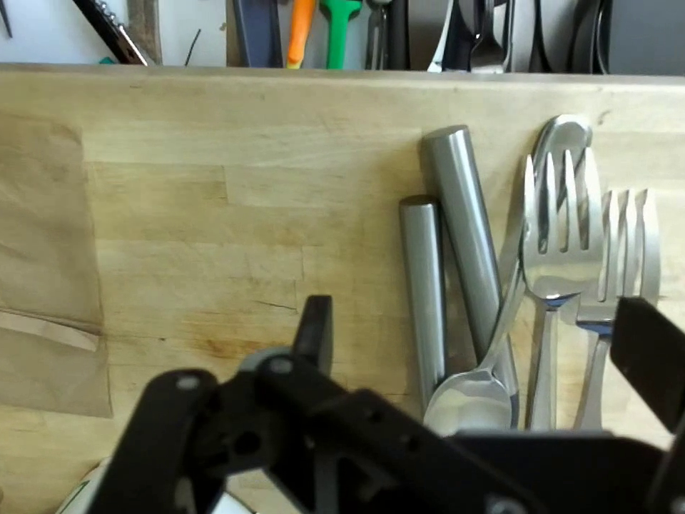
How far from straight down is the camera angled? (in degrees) ~29°
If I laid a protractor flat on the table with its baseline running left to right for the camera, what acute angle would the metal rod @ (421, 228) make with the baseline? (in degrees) ~82°
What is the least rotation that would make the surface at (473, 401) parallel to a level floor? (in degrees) ~11°
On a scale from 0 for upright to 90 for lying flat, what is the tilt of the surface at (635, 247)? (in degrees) ~70°
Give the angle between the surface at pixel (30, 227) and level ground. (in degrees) ~0°
